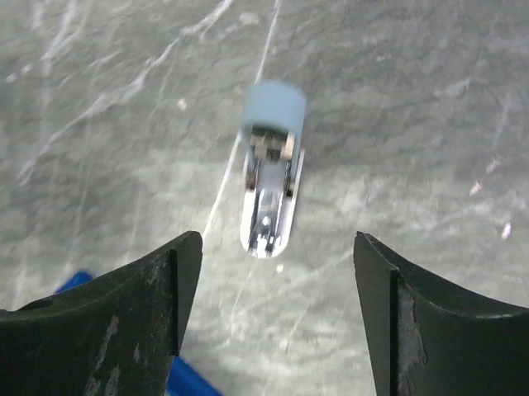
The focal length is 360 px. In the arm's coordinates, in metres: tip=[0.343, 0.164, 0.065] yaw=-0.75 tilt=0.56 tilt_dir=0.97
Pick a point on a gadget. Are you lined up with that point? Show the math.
Gadget: at (269, 190)
Going straight down, the gripper lands at: (287, 208)
Gap right in the picture ≈ -0.009 m
Gap up in the picture ≈ 0.011 m
Picture right, in the arm's axes = (cos(yaw), sin(yaw)) = (cos(-0.75), sin(-0.75)) = (0.732, -0.682)
Picture up, in the arm's axes = (-sin(yaw), cos(yaw)) = (0.682, 0.732)
Move = gap right * picture right + gap up * picture up = -0.009 * (0.732, -0.682) + 0.011 * (0.682, 0.732) = (0.001, 0.014) m
Target = tip + move = (0.343, 0.164) + (0.001, 0.014) = (0.344, 0.178) m
Distance to move = sqrt(0.001^2 + 0.014^2) = 0.014 m
Lined up (within 0.02 m)? 0.014 < 0.02, so yes
